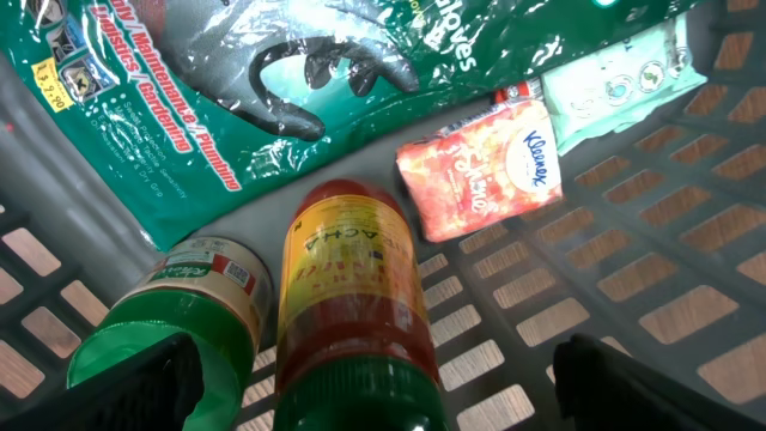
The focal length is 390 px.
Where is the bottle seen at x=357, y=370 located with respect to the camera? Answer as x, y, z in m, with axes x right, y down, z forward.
-0.006, 0.037, 0.094
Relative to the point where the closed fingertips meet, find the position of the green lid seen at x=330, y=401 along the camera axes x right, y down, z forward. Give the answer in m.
-0.011, 0.009, -0.006
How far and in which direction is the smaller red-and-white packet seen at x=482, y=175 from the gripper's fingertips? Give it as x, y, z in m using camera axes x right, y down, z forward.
0.052, -0.055, 0.105
